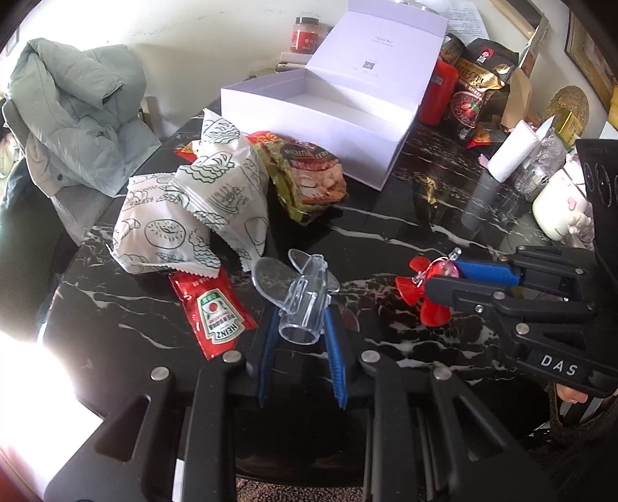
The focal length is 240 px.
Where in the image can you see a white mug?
[558,207]

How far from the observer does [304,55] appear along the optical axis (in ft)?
1.503

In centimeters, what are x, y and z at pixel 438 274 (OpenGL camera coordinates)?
(7.9, -1.5, -12.9)

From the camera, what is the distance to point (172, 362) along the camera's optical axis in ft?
0.382

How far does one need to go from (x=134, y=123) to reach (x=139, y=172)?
662 millimetres

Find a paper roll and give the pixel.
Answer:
(510, 150)

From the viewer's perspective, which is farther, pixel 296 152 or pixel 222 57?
pixel 222 57

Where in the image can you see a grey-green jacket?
[75, 114]

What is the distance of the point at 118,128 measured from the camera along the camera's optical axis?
1.721 feet

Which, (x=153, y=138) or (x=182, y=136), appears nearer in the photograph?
(x=182, y=136)

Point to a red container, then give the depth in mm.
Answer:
(441, 95), 355 mm

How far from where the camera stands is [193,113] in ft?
2.189

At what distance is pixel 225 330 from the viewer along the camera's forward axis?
128 millimetres

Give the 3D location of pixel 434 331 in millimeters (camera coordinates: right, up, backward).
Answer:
(94, -60, -154)

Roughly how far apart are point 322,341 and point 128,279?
0.481ft

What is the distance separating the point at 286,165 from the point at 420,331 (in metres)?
0.159

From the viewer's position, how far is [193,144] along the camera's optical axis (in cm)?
21.4

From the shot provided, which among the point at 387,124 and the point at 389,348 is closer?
the point at 389,348

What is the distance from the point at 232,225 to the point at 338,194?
90 mm

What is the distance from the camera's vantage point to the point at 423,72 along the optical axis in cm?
30.7

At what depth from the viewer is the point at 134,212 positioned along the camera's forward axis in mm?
125

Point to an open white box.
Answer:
(328, 114)

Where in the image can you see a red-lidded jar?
(306, 35)
